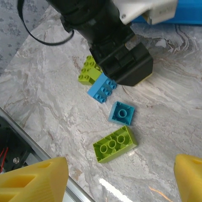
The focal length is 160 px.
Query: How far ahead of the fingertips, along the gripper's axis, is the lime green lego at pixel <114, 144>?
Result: 135 millimeters more.
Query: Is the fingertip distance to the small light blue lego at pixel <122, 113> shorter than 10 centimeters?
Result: no
